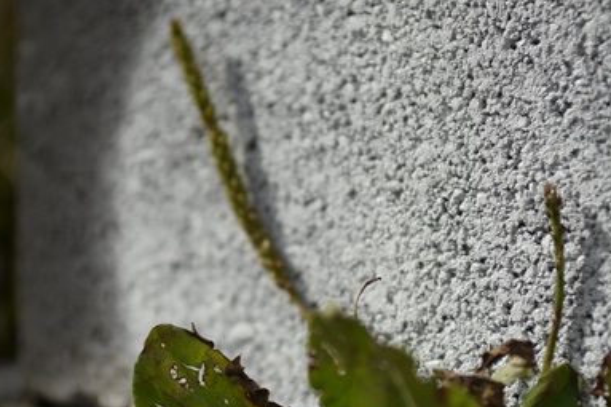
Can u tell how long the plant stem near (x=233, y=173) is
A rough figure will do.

The actual length of the plant stem near (x=233, y=173) is close to 4 inches.

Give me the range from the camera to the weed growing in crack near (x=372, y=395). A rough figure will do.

From where the picture was taken, the weed growing in crack near (x=372, y=395) is about 17 inches away.

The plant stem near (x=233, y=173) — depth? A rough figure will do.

The range from the camera to the plant stem near (x=233, y=173) is 20 inches.

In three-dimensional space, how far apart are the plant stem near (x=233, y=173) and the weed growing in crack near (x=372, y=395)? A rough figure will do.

The real-world distance between the plant stem near (x=233, y=173) and the weed growing in crack near (x=372, y=395) is approximately 4 inches.

